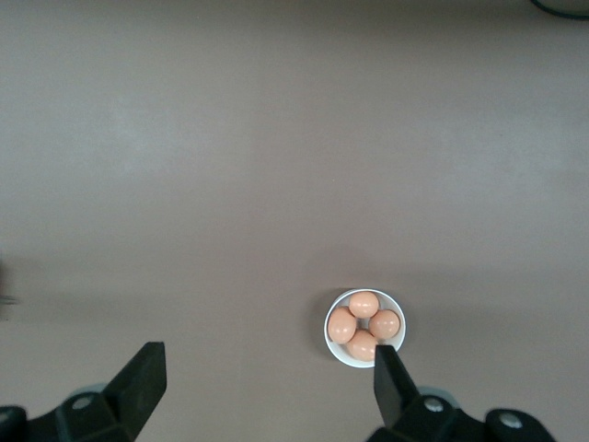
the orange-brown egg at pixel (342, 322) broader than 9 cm no
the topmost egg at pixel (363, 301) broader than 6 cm no
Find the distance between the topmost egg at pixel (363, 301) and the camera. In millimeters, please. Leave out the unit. 512
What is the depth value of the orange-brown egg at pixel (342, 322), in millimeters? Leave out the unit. 514
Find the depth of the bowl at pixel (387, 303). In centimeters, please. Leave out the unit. 53.1
